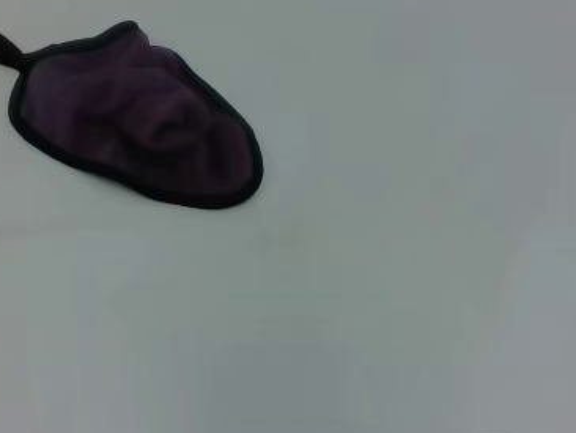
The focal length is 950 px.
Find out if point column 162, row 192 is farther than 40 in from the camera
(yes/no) no
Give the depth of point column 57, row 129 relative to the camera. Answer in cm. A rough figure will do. Close to 59 cm.
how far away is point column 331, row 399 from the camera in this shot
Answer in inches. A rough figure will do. 20 in or so.
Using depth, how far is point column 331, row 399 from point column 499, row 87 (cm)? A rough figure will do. About 26 cm.
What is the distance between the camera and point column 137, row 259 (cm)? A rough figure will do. Depth: 55 cm.
